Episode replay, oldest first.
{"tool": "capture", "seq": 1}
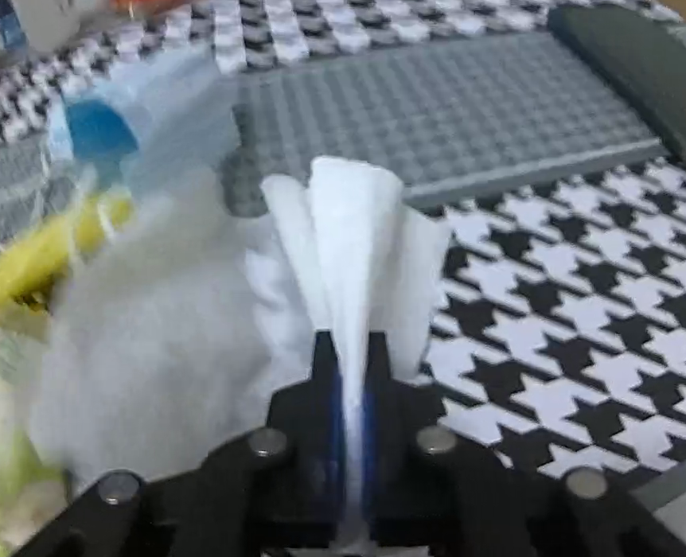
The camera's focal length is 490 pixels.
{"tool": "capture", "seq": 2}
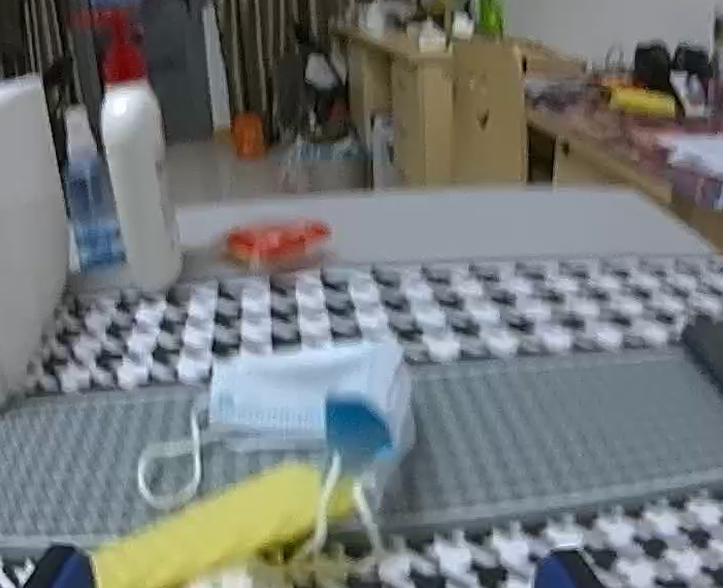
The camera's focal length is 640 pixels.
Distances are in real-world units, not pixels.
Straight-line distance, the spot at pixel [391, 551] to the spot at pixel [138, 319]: 0.245 meters.
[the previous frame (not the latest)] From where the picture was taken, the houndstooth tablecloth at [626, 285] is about 0.148 meters away.
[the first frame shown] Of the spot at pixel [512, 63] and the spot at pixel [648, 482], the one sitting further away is the spot at pixel [512, 63].
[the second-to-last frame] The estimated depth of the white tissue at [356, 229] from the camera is 0.127 meters.
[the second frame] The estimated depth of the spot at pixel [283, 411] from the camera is 0.286 meters.
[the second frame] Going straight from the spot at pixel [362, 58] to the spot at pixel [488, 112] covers 1.624 meters.
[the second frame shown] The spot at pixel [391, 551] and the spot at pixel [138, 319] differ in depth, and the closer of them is the spot at pixel [391, 551].
